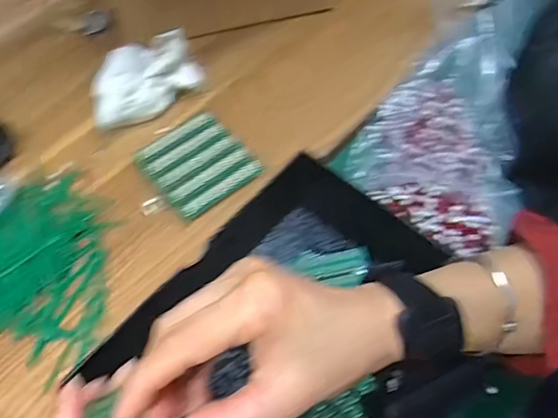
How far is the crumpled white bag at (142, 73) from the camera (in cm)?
48.3
